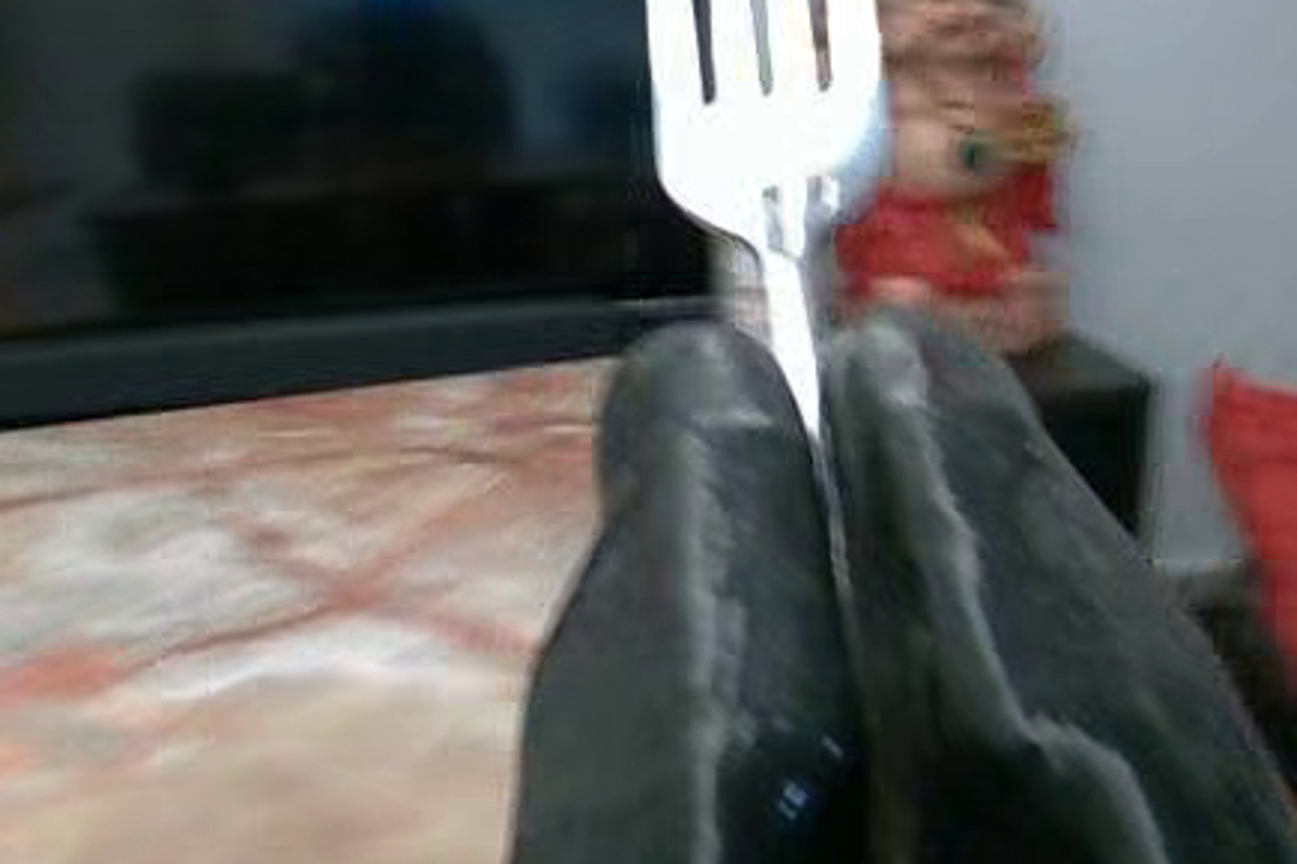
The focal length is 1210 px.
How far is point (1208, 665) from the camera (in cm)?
6.9
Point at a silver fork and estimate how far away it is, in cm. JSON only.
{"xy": [775, 162], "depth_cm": 11.7}
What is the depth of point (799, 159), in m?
0.117
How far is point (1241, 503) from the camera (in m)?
0.887
